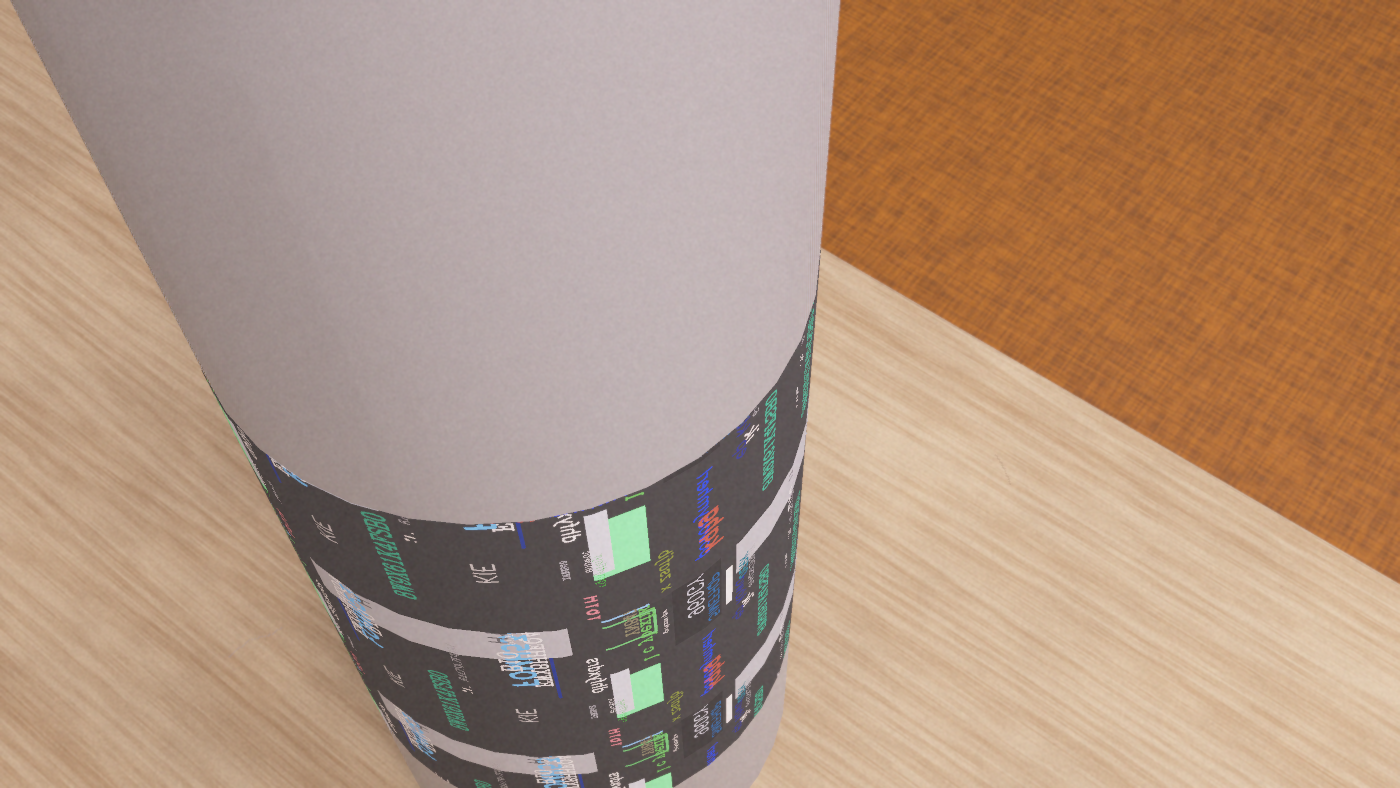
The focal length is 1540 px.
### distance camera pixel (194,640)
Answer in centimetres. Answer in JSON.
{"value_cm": 35.2}

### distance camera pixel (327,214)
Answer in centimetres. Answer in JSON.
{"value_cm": 14.1}

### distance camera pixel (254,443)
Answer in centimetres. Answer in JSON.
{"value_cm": 19.8}

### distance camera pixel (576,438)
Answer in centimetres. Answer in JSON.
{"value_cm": 17.8}

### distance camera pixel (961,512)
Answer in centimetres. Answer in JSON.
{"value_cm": 36.6}

